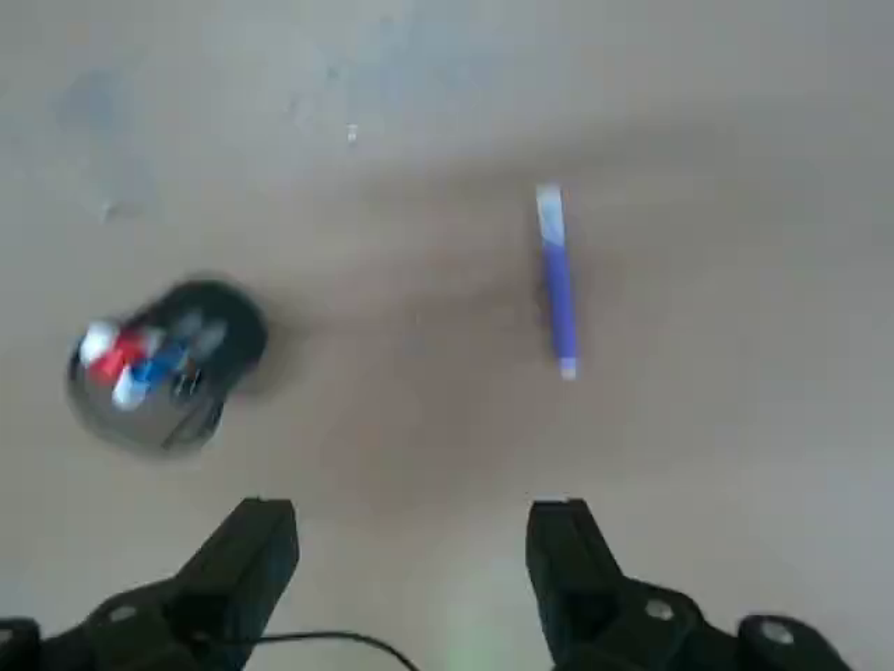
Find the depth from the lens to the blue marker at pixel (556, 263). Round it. Looking through the camera, the blue marker at pixel (556, 263) is about 38 cm away.
